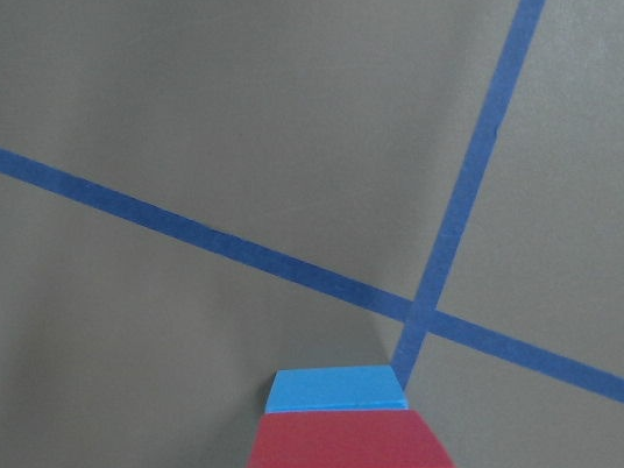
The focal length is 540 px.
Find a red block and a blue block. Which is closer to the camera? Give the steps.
Red block: at (337, 467), depth ~ 12.8 cm
Blue block: at (321, 391), depth ~ 20.1 cm
Depths: 12.8 < 20.1
Closer to the camera: red block
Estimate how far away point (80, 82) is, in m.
0.230
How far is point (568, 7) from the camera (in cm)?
22.3
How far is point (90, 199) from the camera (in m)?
0.232
